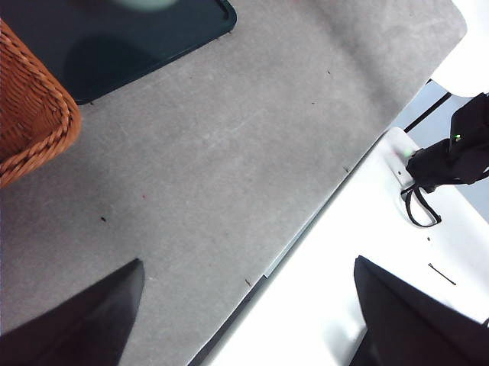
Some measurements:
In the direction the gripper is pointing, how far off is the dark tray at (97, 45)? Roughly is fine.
I'd say 30 centimeters.
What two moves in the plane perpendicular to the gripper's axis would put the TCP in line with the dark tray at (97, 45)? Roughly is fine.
The gripper should go 17 centimeters left and 8 centimeters up.
